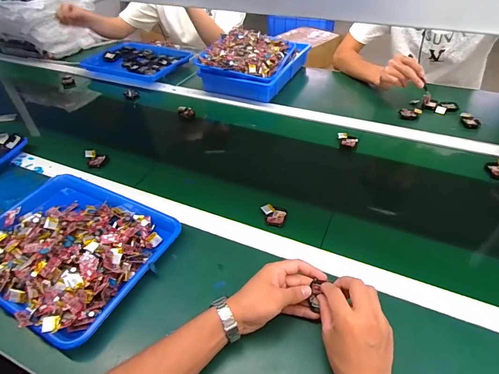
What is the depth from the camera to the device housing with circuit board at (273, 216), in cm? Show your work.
Edge pixels: (260, 208), (285, 218)
Actual size across the view ≈ 5.3 cm
Apparent size = √((285 - 260)² + (218 - 208)²) = 27 px
Focal length ≈ 330 px
Depth = focal length · actual size / apparent size = 330 · 5.3 / 27 = 64.8 cm
